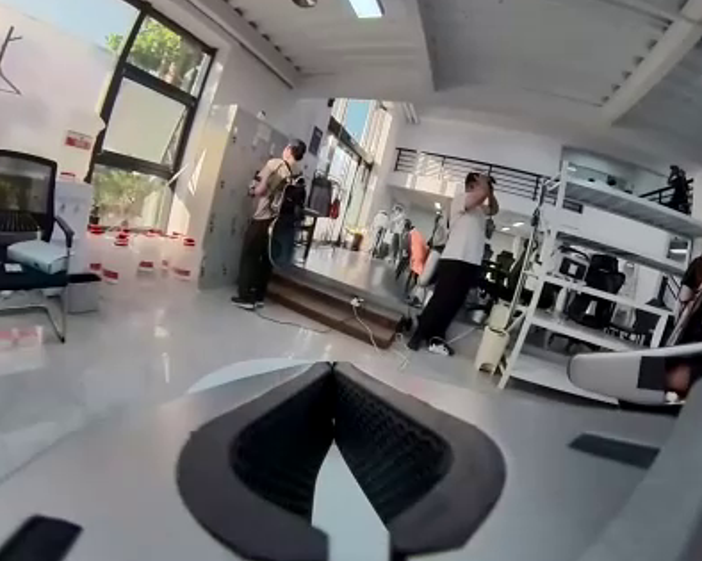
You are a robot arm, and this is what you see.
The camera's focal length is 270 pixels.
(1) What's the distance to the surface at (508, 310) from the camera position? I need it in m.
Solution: Roughly 2.483 m from the viewpoint.
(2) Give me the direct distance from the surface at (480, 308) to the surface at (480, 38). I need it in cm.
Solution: Around 291.1 cm.
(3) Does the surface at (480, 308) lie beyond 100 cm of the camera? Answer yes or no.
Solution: yes
